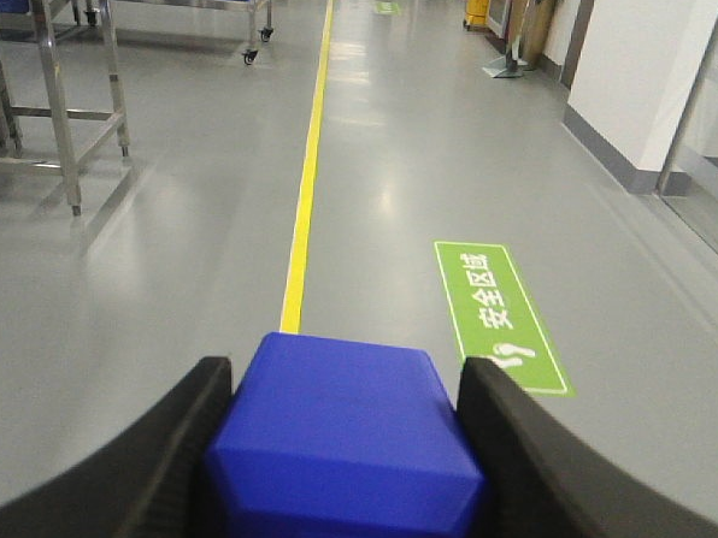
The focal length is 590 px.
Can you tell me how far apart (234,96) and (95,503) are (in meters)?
3.56

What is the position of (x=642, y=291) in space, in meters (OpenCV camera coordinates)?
(0.948, 0.076, 2.029)

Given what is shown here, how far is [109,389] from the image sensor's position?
1.45 meters

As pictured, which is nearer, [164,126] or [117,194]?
[117,194]

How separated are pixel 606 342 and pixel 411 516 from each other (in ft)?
6.05

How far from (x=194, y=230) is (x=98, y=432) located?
923 millimetres

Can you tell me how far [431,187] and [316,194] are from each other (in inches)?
20.44

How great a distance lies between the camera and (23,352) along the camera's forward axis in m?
1.54

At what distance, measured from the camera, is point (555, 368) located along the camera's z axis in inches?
65.35

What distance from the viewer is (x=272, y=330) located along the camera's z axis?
169.0 cm

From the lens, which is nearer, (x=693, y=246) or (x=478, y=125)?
(x=693, y=246)

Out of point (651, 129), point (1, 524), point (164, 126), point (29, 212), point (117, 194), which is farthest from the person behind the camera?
point (164, 126)

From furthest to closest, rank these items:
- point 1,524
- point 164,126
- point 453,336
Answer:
point 164,126 > point 453,336 > point 1,524

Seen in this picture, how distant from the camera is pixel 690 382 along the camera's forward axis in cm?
166.8

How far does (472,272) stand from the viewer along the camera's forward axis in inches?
80.25

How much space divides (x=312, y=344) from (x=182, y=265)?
72.93 inches

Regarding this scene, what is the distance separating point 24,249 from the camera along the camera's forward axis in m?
1.93

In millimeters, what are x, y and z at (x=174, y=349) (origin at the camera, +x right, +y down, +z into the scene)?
(-491, 214, 1588)

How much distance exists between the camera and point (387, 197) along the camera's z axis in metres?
2.47

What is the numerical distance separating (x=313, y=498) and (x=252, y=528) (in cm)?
1.1

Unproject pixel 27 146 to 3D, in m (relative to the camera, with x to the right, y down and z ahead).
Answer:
(-1.448, -0.538, 2.589)

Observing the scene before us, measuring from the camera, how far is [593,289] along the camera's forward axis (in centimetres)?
201.7

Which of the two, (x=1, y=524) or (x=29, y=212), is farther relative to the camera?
(x=29, y=212)
